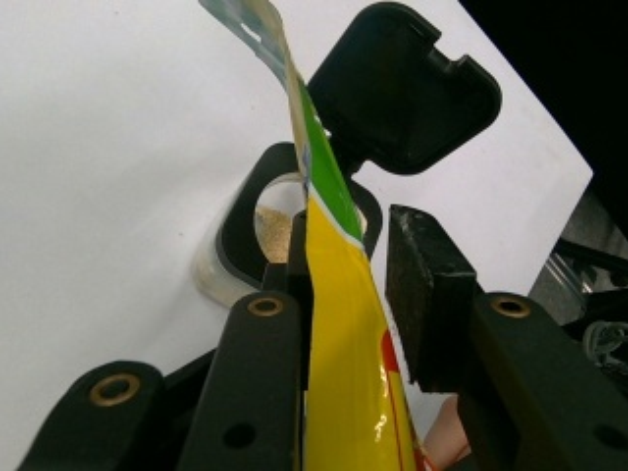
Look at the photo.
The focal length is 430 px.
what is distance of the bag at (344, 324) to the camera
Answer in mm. The camera is 78 mm from the bag at (344, 324).
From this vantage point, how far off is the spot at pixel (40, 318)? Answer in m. Somewhere near 0.221 m.
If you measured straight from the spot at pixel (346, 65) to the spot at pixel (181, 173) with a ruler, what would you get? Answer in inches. Roughly 5.4 in in a straight line.
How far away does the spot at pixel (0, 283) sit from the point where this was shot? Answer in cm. The spot at pixel (0, 283) sits about 21.8 cm away.
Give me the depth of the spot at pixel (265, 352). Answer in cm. Depth: 6.4 cm.
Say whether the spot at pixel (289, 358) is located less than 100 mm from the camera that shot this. yes
